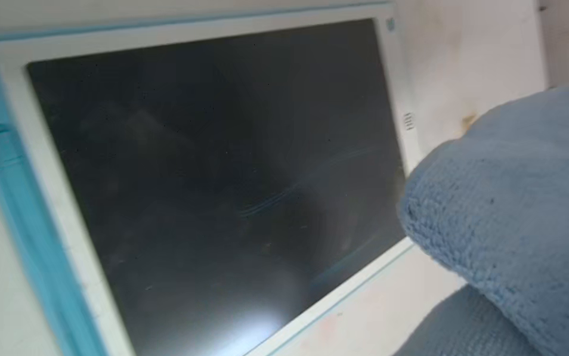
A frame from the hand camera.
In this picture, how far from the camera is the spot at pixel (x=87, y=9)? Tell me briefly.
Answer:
The camera sees the spot at pixel (x=87, y=9) at a depth of 20.1 centimeters.
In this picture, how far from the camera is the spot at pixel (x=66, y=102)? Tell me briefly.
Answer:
The camera sees the spot at pixel (x=66, y=102) at a depth of 19.5 centimeters.
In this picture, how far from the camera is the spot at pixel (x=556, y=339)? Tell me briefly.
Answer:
The camera sees the spot at pixel (x=556, y=339) at a depth of 11.9 centimeters.
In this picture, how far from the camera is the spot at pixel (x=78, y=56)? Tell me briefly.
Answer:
The camera sees the spot at pixel (x=78, y=56) at a depth of 19.8 centimeters.
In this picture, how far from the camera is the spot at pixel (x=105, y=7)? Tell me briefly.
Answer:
The camera sees the spot at pixel (x=105, y=7) at a depth of 20.5 centimeters.
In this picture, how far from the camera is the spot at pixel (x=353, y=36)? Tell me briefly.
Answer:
The camera sees the spot at pixel (x=353, y=36) at a depth of 29.8 centimeters.
